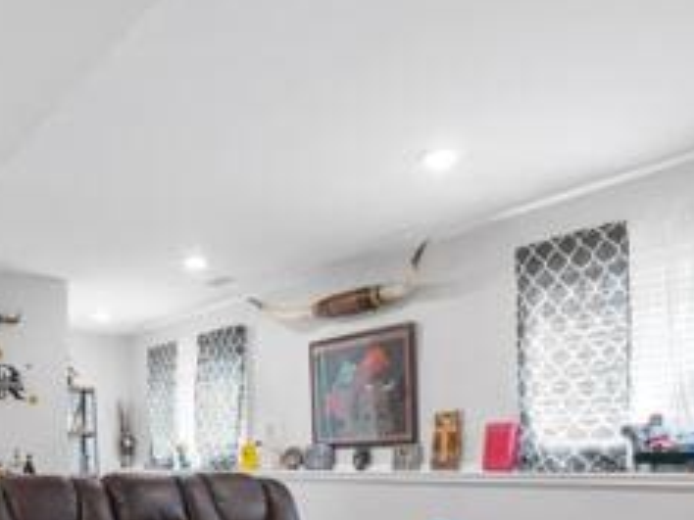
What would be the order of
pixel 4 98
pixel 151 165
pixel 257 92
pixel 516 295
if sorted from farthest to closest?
pixel 516 295
pixel 151 165
pixel 257 92
pixel 4 98

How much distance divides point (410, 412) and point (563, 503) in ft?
4.17

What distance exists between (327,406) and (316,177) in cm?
216

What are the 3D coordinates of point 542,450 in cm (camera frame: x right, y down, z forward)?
(99, 100, 487)

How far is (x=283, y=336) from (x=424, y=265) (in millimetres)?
1466

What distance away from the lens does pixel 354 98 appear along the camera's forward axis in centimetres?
362

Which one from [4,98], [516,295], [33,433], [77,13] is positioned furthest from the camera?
[33,433]

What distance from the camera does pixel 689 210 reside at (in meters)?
4.45

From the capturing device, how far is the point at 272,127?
389cm

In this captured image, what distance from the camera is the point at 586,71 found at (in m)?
3.50

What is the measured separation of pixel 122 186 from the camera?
15.1 ft

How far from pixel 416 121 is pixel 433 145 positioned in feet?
1.01

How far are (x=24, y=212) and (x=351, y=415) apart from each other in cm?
246

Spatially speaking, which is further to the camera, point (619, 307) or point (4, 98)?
point (619, 307)

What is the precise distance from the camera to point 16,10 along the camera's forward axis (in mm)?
2313

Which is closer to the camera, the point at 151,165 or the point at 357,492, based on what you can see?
the point at 151,165

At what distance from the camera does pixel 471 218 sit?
5357 mm

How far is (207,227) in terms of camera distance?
213 inches

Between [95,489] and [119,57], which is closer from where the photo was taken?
[119,57]

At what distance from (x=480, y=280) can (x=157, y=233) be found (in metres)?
1.90

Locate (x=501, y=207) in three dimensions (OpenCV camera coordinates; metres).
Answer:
(0.79, -0.26, 5.17)

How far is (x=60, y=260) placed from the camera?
6.07 metres

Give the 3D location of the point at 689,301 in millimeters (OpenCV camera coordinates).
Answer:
(1486, 207, 4373)
